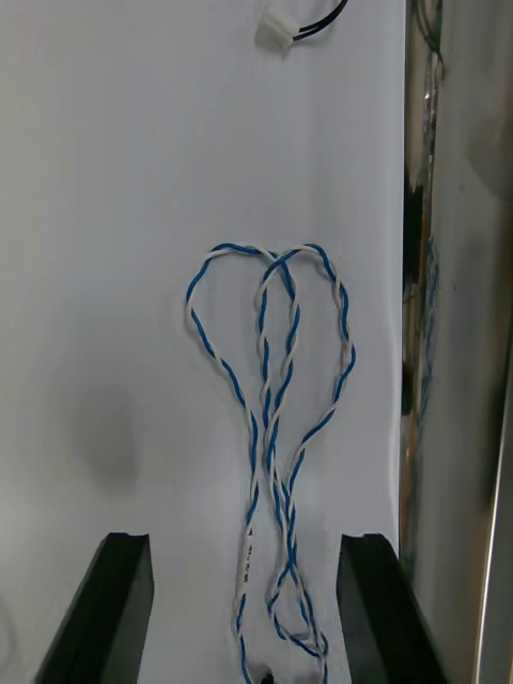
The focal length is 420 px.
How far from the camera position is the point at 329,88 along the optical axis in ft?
0.335

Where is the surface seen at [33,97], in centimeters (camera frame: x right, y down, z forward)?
(-4.9, -5.5, 9.5)

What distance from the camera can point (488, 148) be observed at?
0.296ft

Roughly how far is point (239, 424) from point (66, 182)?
0.076m

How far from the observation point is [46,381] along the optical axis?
110mm

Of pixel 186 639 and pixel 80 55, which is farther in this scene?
pixel 186 639

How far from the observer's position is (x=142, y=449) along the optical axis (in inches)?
4.62

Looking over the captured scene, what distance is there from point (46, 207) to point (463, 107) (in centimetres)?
9.9

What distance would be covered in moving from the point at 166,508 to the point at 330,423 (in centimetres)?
5.4

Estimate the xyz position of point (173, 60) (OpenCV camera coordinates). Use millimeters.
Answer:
(-17, -65, 96)

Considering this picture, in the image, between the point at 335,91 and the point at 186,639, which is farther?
the point at 186,639

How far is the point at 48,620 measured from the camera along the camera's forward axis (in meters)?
0.126

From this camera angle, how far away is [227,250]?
10.8 centimetres

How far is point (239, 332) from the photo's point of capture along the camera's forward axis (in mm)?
113

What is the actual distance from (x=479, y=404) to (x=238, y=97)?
96 mm

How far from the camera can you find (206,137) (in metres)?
0.101

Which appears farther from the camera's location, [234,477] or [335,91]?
[234,477]

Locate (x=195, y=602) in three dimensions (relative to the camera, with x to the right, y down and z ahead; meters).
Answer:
(-0.016, 0.081, 0.131)

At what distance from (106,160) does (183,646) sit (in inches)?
5.73

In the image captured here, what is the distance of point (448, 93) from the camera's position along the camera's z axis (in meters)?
0.097
